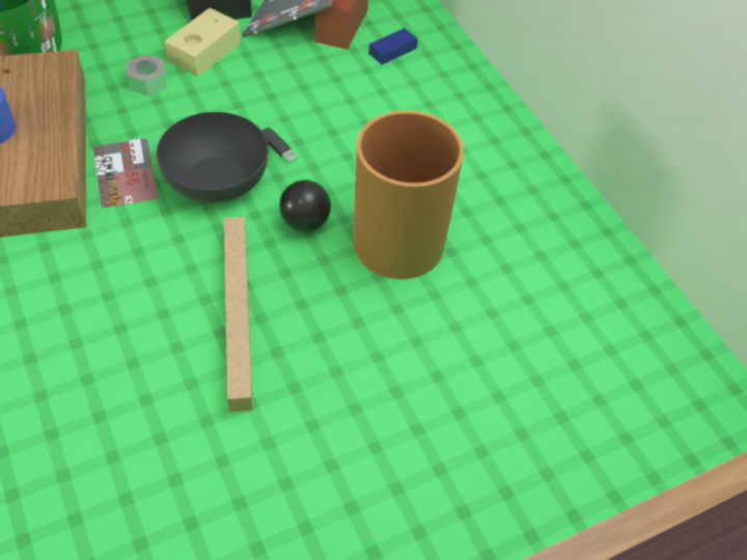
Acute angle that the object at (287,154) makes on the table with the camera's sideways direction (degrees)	52
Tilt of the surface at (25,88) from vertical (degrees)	90
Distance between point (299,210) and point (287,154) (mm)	111
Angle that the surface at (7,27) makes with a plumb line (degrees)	1
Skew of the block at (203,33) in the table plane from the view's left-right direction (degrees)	56
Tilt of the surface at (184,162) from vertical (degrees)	52
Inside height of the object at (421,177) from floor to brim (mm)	124
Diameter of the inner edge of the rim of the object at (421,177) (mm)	82
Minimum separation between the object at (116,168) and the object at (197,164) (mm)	20
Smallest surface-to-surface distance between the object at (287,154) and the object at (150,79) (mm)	126
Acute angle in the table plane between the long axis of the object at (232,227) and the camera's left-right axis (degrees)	83
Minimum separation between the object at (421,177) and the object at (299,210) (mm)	24
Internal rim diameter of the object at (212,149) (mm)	103
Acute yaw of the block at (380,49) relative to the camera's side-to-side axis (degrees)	38
